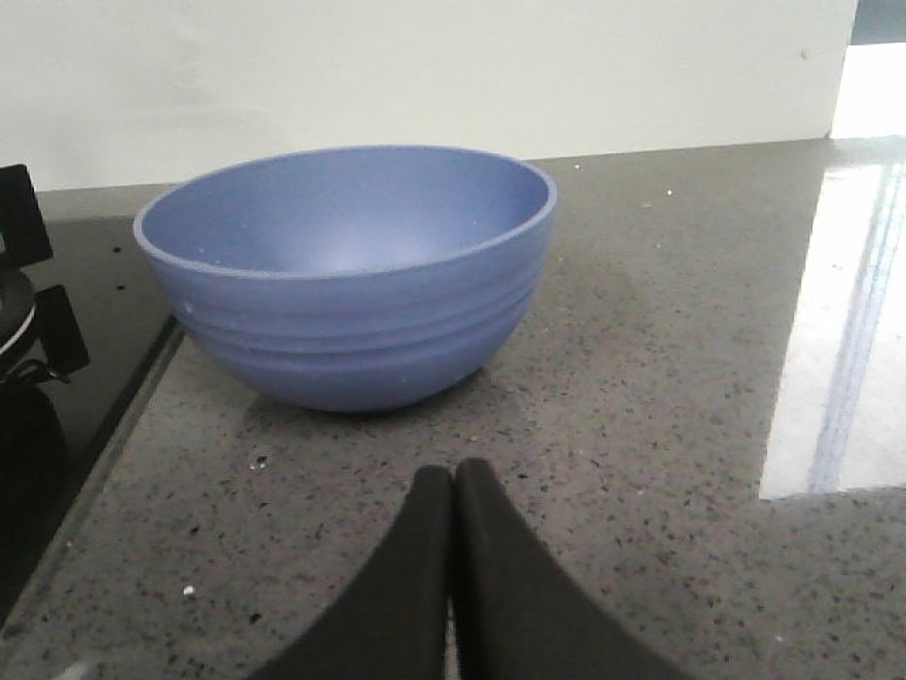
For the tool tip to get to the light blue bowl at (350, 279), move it 1.2 in left, 0.6 in up and 3.4 in forward.
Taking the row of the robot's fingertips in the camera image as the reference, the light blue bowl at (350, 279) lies above it.
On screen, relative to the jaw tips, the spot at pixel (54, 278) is higher.
